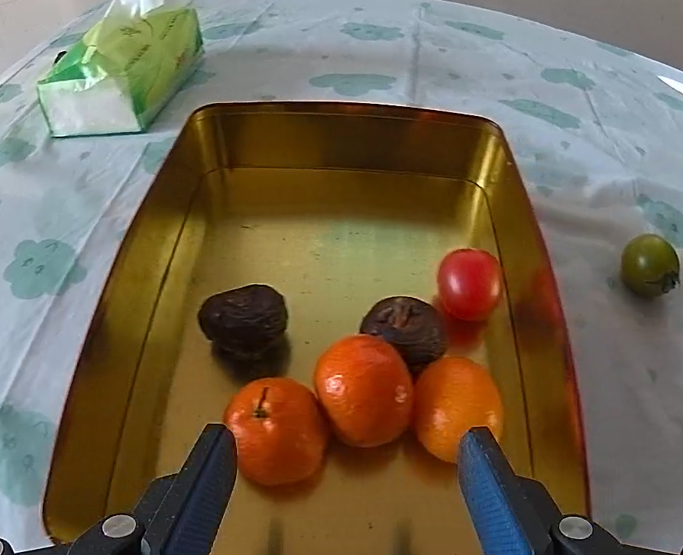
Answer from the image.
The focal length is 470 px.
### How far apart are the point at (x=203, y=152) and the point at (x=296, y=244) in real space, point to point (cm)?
about 8.3 cm

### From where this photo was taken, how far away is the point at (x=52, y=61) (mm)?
about 431 mm

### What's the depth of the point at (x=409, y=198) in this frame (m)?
about 0.272 m

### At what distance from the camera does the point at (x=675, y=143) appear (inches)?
about 13.9 in

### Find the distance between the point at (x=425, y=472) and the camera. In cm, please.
about 17.3 cm

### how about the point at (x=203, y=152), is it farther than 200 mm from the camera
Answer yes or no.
yes

